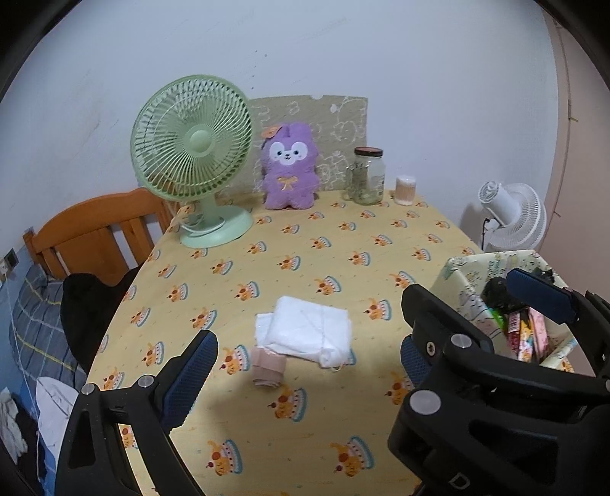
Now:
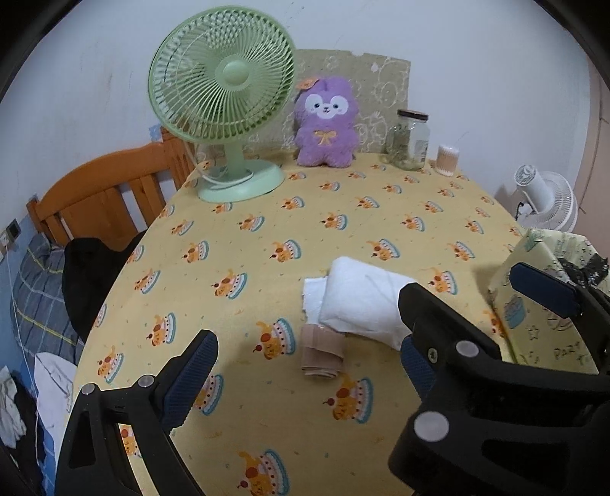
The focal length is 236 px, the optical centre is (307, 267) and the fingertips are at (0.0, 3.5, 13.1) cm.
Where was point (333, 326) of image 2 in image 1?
[274, 349]
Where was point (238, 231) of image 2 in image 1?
[211, 275]
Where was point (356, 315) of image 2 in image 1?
[290, 341]
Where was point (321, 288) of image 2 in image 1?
[267, 321]
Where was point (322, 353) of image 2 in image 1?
[265, 370]
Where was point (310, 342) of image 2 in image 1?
[256, 361]
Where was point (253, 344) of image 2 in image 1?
[220, 363]
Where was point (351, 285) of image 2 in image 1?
[288, 318]
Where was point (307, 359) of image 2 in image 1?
[257, 373]
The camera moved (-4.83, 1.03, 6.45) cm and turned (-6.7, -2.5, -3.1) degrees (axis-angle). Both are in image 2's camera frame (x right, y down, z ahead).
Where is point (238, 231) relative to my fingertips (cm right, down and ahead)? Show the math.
In image 1: (211, 275)
Lens distortion: too large to triangulate
Depth ≈ 30.8 cm
Right of the camera ≈ -9.5 cm
Down from the camera ≈ -4.8 cm
From the fingertips = (right, down, depth) - fingertips = (-9.5, -4.8, 30.8) - (0.0, 3.5, 13.1) = (-9.5, -8.3, 17.7) cm
If I closed now, would that point be between the fingertips? no
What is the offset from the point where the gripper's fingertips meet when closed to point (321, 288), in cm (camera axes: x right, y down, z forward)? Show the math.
In image 1: (267, 321)
Lens distortion: small
Corrected for the turn = (267, 321) rotated by (6.7, 2.5, 3.1) degrees = (276, 290)
Shift in x = 276 - 321 = -45 px
Pixels from centre = 276 - 307 = -31 px
Depth = (focal length * move right - pixels from centre * move ahead) / shift = (236 * (-4.83) - (-31) * 6.45) / (-45) = (-1139.88 - (-199.95)) / (-45) = -939.93 / (-45) = 20.9 cm
Right of the camera = (x - centre x) * depth / focal length = (321 - 307) * 20.9 / 236 = 1.2 cm
Down from the camera = (y - centre y) * depth / focal length = (288 - 267) * 20.9 / 236 = 1.9 cm
From the fingertips = (right, down, depth) - fingertips = (1.2, 1.9, 20.9) - (0.0, 3.5, 13.1) = (1.2, -1.6, 7.8) cm
If I closed now, would that point be between the fingertips? no
